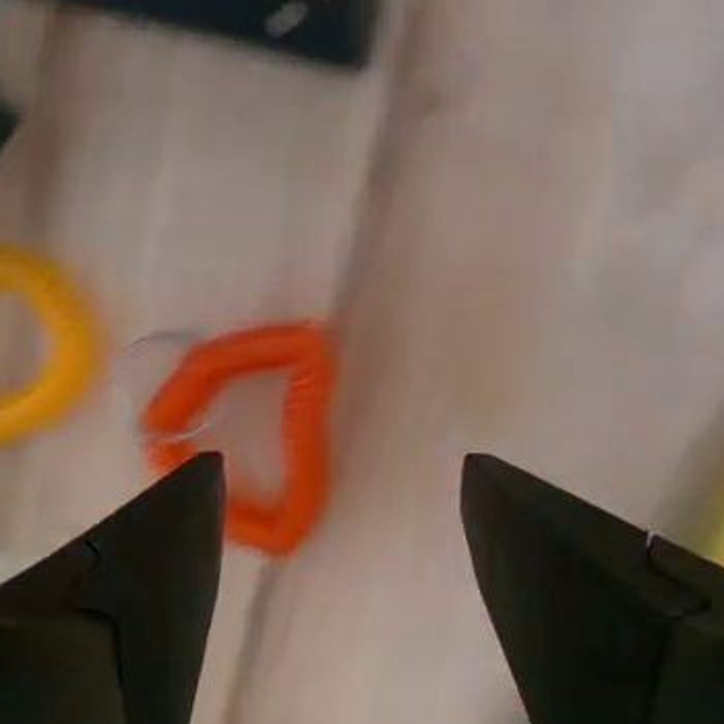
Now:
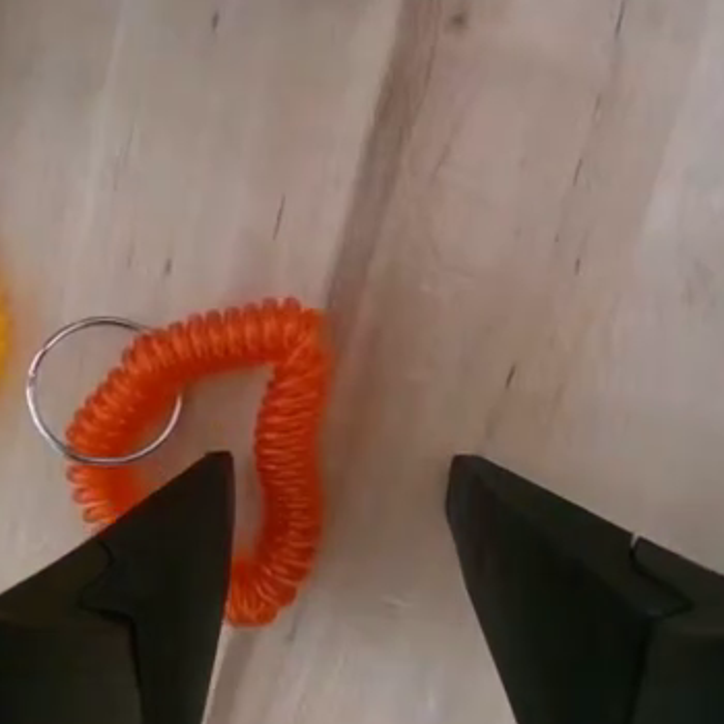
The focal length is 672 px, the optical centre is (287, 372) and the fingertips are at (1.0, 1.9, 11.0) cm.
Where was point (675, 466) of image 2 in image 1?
[597, 433]
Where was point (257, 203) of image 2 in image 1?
[278, 247]
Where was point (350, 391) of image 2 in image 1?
[351, 380]
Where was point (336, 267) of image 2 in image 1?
[338, 293]
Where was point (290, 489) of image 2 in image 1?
[305, 455]
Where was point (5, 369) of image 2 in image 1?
[94, 371]
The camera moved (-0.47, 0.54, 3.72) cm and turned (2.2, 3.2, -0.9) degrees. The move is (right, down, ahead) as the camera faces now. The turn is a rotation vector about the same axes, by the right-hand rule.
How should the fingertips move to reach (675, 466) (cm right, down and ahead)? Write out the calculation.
In image 1: (597, 433)
Lens distortion: small
Corrected for the turn = (597, 433) rotated by (-2.2, -3.2, 0.9) degrees = (553, 462)
Parallax in x = 553 - 675 = -122 px
Pixels from centre = 553 - 287 = 266 px
Depth = (focal length * move right - pixels from centre * move ahead) / parallax = (672 * (-0.47) - 266 * 3.72) / (-122) = (-315.84 - 989.52) / (-122) = -1305.36 / (-122) = 10.7 cm
Right of the camera = (x - centre x) * depth / focal length = (675 - 287) * 10.7 / 672 = 6.2 cm
Down from the camera = (y - centre y) * depth / focal length = (466 - 372) * 10.7 / 672 = 1.5 cm
Offset = (right, down, depth) - fingertips = (6.2, 1.5, 10.7) - (1.0, 1.9, 11.0) = (5.2, -0.4, -0.3) cm
Would closing now pinch that exact spot? no
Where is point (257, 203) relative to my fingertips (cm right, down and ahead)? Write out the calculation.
In image 1: (278, 247)
Lens distortion: small
Corrected for the turn = (278, 247) rotated by (-2.2, -3.2, 0.9) degrees = (242, 273)
Parallax in y = 273 - 203 = 70 px
Pixels from centre = 273 - 372 = -99 px
Depth = (focal length * move down - pixels from centre * move ahead) / parallax = (672 * 0.54 - (-99) * 3.72) / 70 = (362.88 - (-368.28)) / 70 = 731.16 / 70 = 10.4 cm
Right of the camera = (x - centre x) * depth / focal length = (257 - 287) * 10.4 / 672 = -0.5 cm
Down from the camera = (y - centre y) * depth / focal length = (203 - 372) * 10.4 / 672 = -2.6 cm
Offset = (right, down, depth) - fingertips = (-0.5, -2.6, 10.4) - (1.0, 1.9, 11.0) = (-1.5, -4.5, -0.6) cm
Would closing now pinch that exact spot? no
